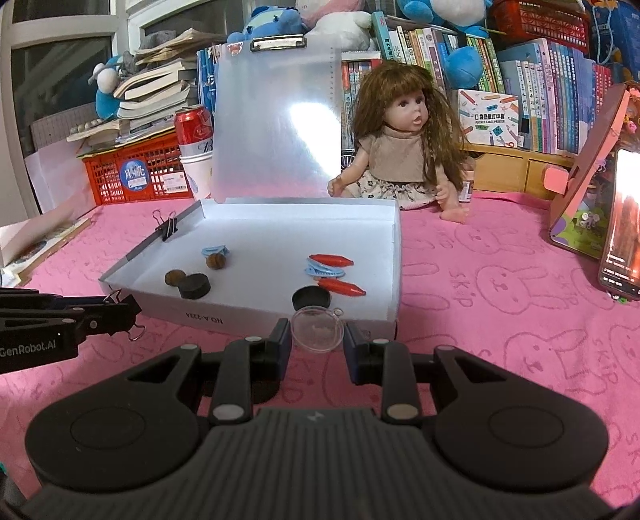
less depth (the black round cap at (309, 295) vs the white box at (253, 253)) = the black round cap
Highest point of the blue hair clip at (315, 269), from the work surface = 15 mm
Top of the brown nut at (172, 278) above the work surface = 17 mm
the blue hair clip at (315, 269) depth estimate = 293 mm
